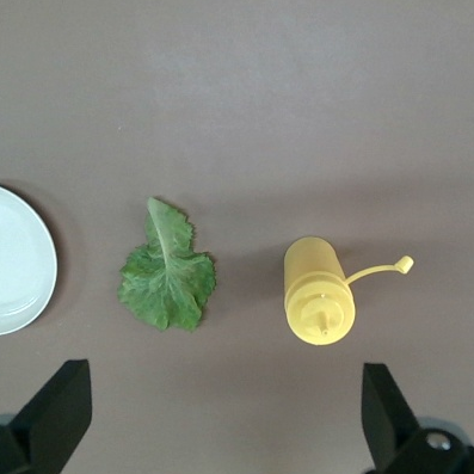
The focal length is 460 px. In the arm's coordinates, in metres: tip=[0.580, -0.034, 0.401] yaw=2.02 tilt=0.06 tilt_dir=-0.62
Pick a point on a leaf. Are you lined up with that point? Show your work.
Leaf: pixel (167, 278)
Spot straight below the gripper: (267, 206)
Offset right in the image ≈ -0.123 m
Offset up in the image ≈ -0.086 m
Image right, in the arm's axes = (cos(yaw), sin(yaw)) = (cos(2.02), sin(2.02)) = (-0.434, 0.901)
Image up, in the arm's axes = (-sin(yaw), cos(yaw)) = (-0.901, -0.434)
Move = offset right * image right + offset up * image up = -0.123 * (-0.434, 0.901) + (-0.086) * (-0.901, -0.434) = (0.131, -0.073) m
Target = tip + move = (0.580, -0.034) + (0.131, -0.073) = (0.711, -0.107) m
Length of the move = sqrt(0.131^2 + (-0.073)^2) = 0.150 m
Lined up (within 0.02 m)? 0.150 >= 0.02, so no
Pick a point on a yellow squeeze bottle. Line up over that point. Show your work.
Yellow squeeze bottle: pixel (319, 294)
Spot straight below the gripper: (267, 206)
Offset right in the image ≈ 0.051 m
Offset up in the image ≈ -0.053 m
Image right, in the arm's axes = (cos(yaw), sin(yaw)) = (cos(2.02), sin(2.02)) = (-0.434, 0.901)
Image up, in the arm's axes = (-sin(yaw), cos(yaw)) = (-0.901, -0.434)
Move = offset right * image right + offset up * image up = 0.051 * (-0.434, 0.901) + (-0.053) * (-0.901, -0.434) = (0.026, 0.069) m
Target = tip + move = (0.580, -0.034) + (0.026, 0.069) = (0.606, 0.035) m
Length of the move = sqrt(0.026^2 + 0.069^2) = 0.074 m
Lined up already (within 0.02 m)? 0.074 >= 0.02, so no
